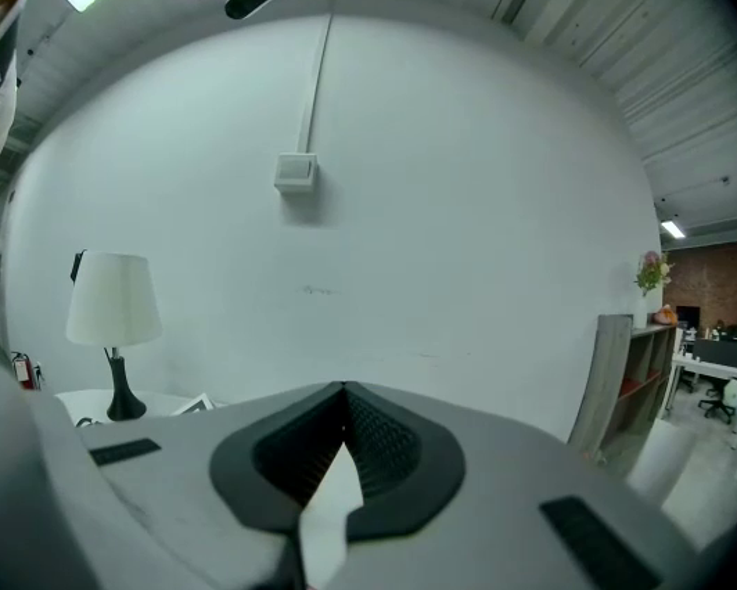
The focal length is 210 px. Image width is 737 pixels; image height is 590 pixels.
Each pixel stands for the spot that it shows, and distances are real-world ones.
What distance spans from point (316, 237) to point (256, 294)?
7.47 inches

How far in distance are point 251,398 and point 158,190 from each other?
65.0 centimetres

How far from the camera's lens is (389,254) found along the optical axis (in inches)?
18.20

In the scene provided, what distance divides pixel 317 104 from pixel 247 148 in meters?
0.230

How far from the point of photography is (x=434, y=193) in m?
0.467

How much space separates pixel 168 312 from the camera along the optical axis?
0.408 metres

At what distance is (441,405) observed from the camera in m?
0.085

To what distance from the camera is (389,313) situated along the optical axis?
1.536ft

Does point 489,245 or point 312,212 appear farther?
point 489,245

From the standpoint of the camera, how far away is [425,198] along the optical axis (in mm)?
466

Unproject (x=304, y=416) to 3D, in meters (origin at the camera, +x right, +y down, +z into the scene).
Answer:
(-0.024, 0.049, 0.075)

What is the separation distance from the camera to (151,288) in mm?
309

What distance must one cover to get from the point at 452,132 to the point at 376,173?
0.884 feet

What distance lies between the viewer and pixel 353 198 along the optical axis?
44.8 cm

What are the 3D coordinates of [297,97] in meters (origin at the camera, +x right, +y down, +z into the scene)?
(-0.185, -0.551, 0.415)

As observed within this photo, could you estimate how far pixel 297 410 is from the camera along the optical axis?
77mm

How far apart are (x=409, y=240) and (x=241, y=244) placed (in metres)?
0.393

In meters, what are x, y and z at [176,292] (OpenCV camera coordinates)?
(-0.492, 0.004, 0.409)

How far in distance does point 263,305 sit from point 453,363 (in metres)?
0.469

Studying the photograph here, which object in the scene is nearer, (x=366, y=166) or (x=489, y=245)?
(x=366, y=166)
